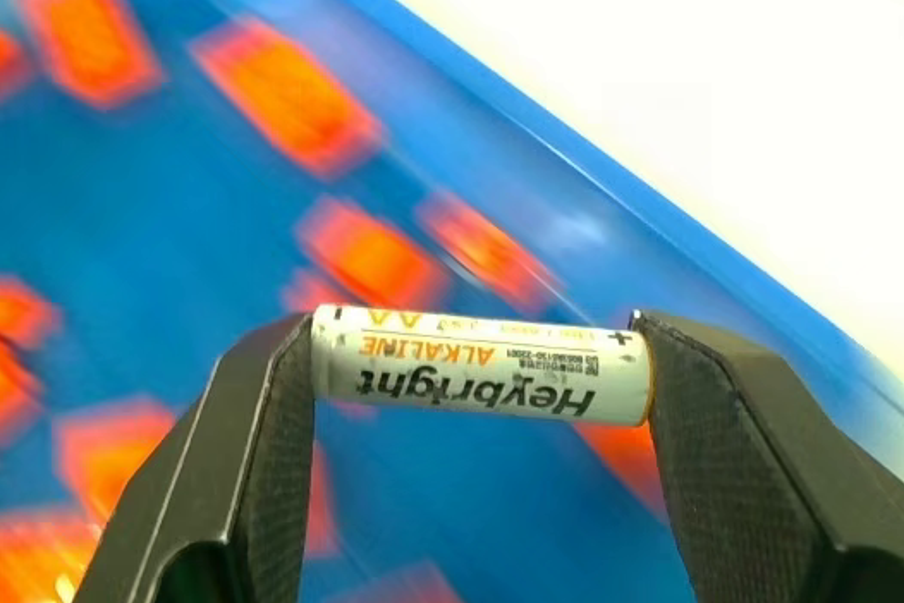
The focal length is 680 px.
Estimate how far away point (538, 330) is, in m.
0.10
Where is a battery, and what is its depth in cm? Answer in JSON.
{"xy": [480, 361], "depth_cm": 9.4}
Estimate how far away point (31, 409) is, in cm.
20.4
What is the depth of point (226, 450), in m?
0.07
